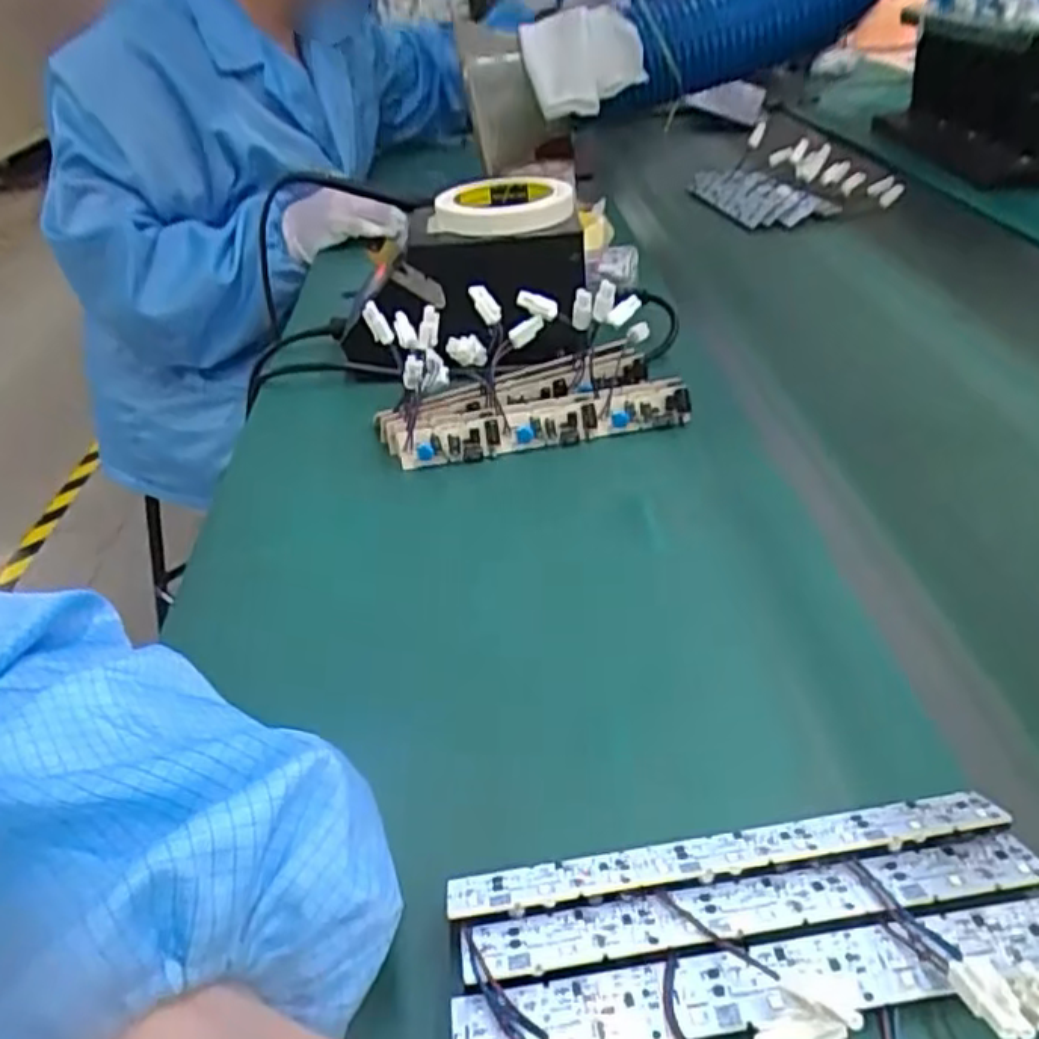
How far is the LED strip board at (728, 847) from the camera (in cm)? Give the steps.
Edges: (445, 904), (1001, 809)
Actual size ≈ 19.2 cm
Size in the image = sqrt((1001 - 445)^2 + (904 - 809)^2) = 564 px
Focal length ≈ 870 px
Depth = focal length * actual size / size in the image = 870 * 19.2 / 564 = 29.6 cm
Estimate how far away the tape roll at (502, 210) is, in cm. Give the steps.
Edges: (431, 215), (575, 204)
Actual size ≈ 11.1 cm
Size in the image = sqrt((575 - 431)^2 + (215 - 204)^2) = 144 px
Depth = focal length * actual size / size in the image = 870 * 11.1 / 144 = 67.1 cm
